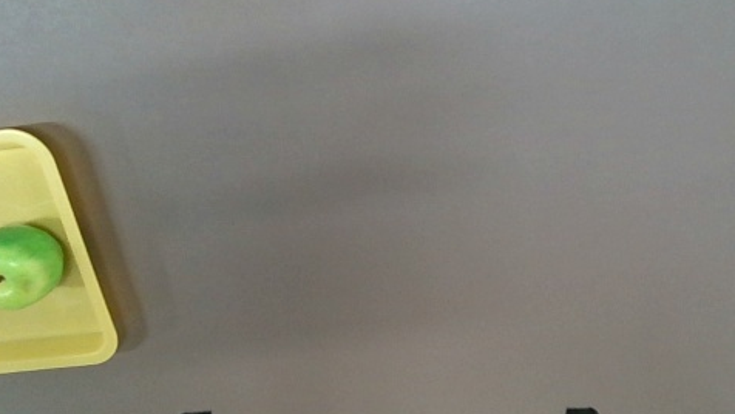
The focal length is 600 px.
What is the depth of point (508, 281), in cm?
63.1
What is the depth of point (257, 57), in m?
0.554
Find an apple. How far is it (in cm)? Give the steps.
Pixel: (13, 264)
Edge pixels: (13, 226), (13, 309)
Size in pixels = 309 − 226 = 83 px
Actual size ≈ 8.1 cm
Depth = focal length × actual size ÷ size in pixels = 600 × 8.1 ÷ 83 = 58.6 cm
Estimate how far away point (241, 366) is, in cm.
67.8
